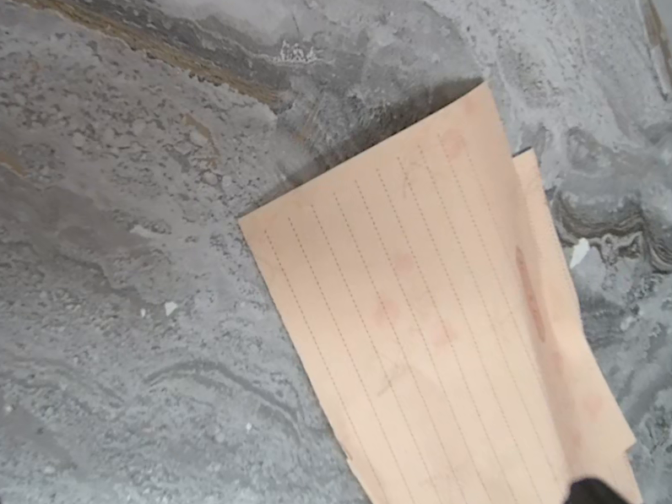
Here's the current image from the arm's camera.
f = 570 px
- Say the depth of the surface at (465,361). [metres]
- Depth: 0.204 metres.
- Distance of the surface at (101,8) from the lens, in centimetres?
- It's 14.2 centimetres away.
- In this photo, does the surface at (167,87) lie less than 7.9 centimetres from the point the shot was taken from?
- No.
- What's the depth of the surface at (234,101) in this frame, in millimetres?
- 161 millimetres from the camera.
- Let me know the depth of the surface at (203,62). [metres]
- I'd estimate 0.156 metres.
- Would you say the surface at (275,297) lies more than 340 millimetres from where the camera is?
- No.
